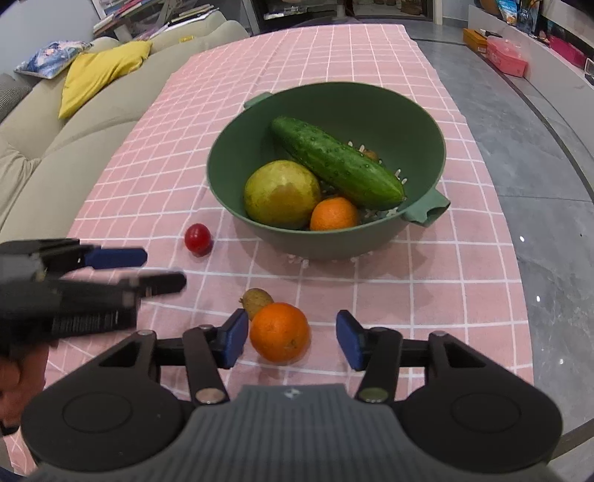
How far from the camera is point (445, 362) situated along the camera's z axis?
6.7 cm

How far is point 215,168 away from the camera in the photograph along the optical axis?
22.2 cm

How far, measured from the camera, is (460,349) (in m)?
0.073

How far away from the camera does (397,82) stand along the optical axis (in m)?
0.379

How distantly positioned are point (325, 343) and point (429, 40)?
221.5cm

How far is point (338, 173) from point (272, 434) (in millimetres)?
193

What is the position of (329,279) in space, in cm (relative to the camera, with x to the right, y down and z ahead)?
(3.0, 2.5, 23.1)

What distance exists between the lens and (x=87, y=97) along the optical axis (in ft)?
2.542

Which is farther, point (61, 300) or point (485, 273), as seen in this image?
point (485, 273)

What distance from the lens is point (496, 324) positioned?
177 millimetres

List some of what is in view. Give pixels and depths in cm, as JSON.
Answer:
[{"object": "small brownish fruit", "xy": [257, 299], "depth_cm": 20.8}, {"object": "green colander bowl", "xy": [230, 148], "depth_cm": 24.5}, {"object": "yellow-green round fruit", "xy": [282, 193], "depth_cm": 21.6}, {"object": "red cherry tomato", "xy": [198, 238], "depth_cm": 25.8}, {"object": "cucumber", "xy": [336, 163], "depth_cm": 20.8}, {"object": "small orange", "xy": [334, 214], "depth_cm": 20.8}]

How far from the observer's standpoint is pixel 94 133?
1.897 feet

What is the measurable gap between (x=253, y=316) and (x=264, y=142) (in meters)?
0.177

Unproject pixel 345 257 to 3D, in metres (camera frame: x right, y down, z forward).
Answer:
(0.038, 0.006, 0.204)

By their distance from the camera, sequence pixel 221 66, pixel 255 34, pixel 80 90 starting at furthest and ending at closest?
pixel 255 34, pixel 80 90, pixel 221 66

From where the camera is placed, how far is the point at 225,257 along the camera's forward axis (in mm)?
263

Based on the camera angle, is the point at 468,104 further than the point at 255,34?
No

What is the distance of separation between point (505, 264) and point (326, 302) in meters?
0.171
